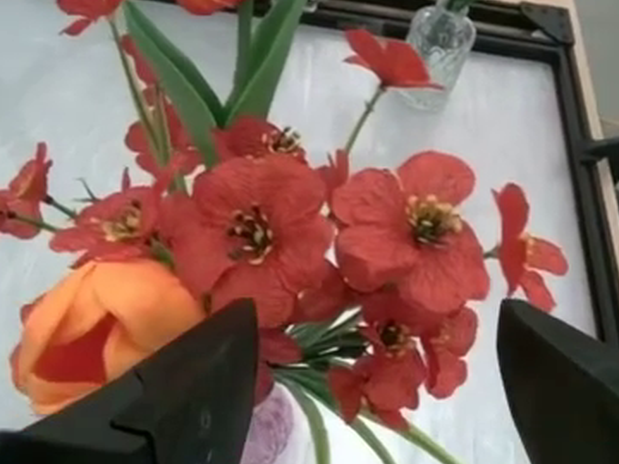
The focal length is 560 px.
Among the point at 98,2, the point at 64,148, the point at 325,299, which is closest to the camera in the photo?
the point at 325,299

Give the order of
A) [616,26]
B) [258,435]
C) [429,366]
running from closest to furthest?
[429,366] < [258,435] < [616,26]

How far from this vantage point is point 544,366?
8.4 cm

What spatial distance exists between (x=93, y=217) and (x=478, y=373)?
15.21 inches

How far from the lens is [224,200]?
0.404ft

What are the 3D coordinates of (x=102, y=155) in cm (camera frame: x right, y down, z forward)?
(-18.9, -7.0, 51.6)

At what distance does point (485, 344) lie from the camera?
0.460 m

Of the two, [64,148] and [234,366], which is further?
[64,148]

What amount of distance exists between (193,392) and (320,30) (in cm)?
61.5

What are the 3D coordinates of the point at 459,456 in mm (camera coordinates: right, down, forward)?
(113, 168, 413)

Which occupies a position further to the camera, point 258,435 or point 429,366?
point 258,435

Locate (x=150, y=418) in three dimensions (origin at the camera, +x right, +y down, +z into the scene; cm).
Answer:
(-1.8, 2.1, 6.3)

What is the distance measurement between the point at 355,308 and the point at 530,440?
0.067 m

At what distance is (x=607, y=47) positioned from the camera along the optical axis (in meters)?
1.988

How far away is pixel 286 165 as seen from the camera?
0.402ft

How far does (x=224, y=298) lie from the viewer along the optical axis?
0.395ft

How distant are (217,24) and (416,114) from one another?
0.792 feet

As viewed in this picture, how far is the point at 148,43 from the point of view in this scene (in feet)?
0.523

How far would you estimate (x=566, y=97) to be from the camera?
1.979ft

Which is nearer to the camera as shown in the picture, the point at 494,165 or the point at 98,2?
the point at 98,2

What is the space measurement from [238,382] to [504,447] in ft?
1.290

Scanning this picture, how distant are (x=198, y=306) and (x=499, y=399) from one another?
1.255 feet

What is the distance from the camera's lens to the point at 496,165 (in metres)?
0.558
